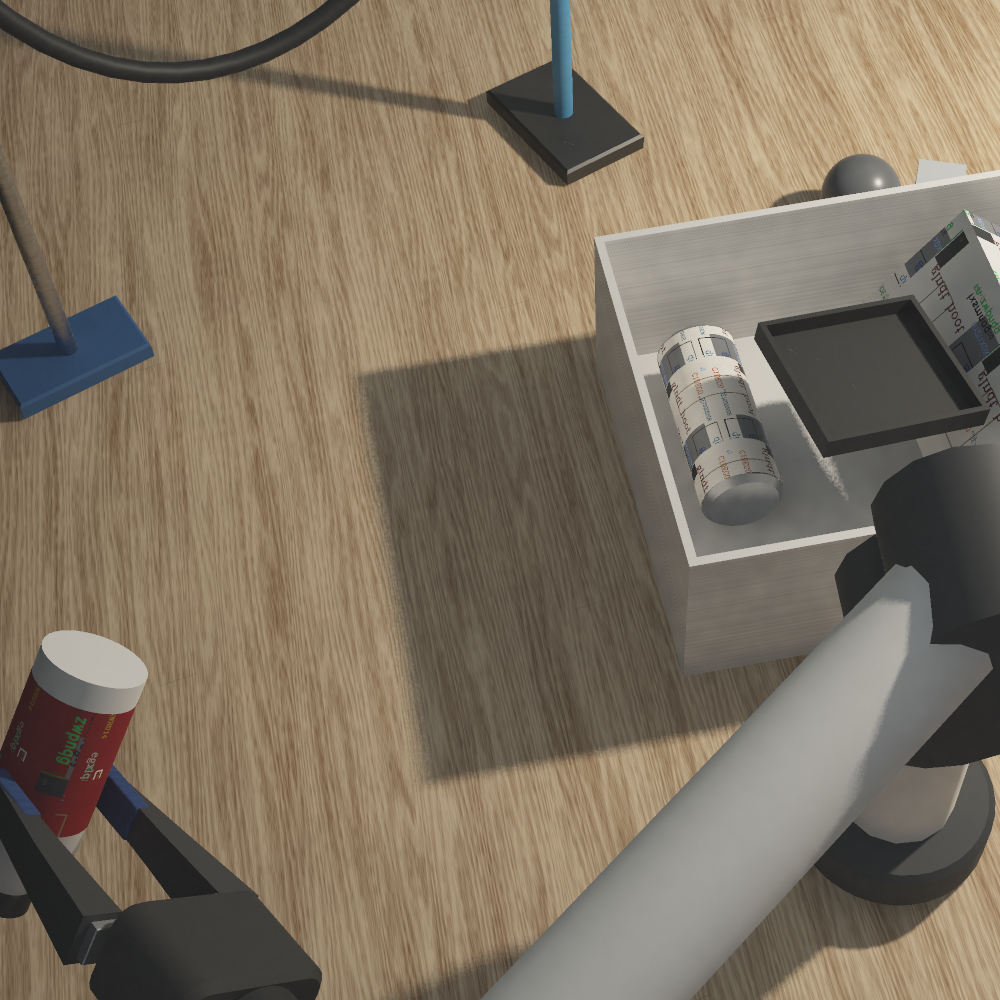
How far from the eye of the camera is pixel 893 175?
124.2 centimetres

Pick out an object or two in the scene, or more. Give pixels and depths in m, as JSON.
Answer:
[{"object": "tray", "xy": [870, 375], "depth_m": 1.079}, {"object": "can", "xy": [719, 426], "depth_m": 1.108}]

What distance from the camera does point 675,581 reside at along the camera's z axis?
1031mm

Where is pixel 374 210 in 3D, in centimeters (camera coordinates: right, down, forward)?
(-9.4, -21.8, 131.8)

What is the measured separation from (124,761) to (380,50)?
655 mm

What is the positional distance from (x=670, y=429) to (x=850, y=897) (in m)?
0.34

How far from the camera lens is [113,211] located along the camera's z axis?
4.374ft

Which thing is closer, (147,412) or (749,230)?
(749,230)

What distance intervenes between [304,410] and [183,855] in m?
0.41

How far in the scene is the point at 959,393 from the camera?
1.07 meters

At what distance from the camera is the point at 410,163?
1346 mm

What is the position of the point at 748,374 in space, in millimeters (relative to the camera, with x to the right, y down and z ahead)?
(170, -86, 1200)

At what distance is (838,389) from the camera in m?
1.07

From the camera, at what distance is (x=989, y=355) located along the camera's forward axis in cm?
107.3

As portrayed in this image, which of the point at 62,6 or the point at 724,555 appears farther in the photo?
the point at 62,6

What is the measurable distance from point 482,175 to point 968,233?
1.280ft

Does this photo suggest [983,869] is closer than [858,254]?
Yes

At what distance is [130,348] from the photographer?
4.034 feet
